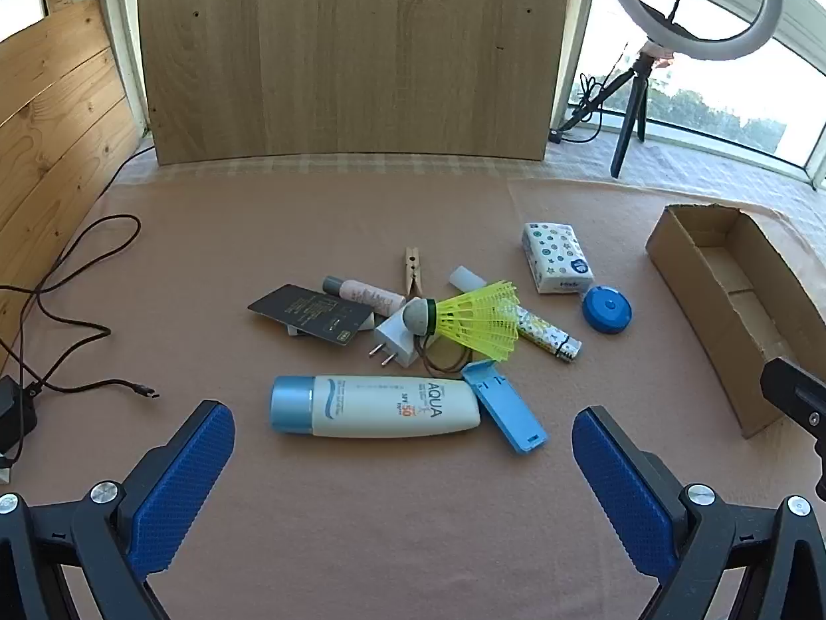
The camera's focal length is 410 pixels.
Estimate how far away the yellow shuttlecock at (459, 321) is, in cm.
29.0
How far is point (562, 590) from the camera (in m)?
0.199
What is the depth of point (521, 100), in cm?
48.4
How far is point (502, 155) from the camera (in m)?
0.532
